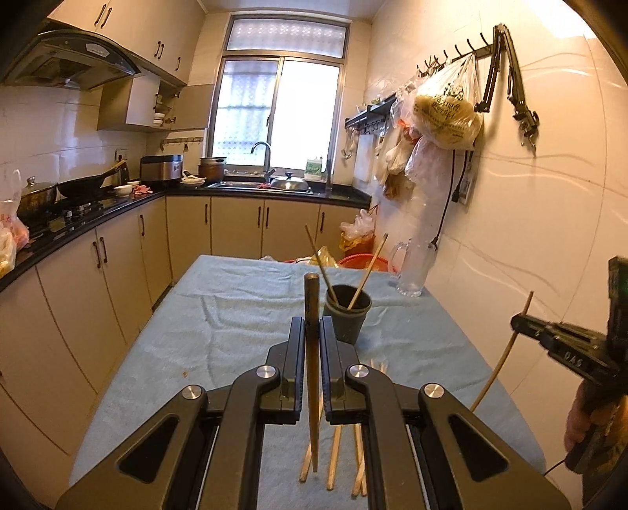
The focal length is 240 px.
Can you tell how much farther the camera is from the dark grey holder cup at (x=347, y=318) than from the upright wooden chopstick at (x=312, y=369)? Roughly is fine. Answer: 26cm
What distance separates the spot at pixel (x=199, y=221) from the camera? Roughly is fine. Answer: 152cm
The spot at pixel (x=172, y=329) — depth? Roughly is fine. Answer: 39cm
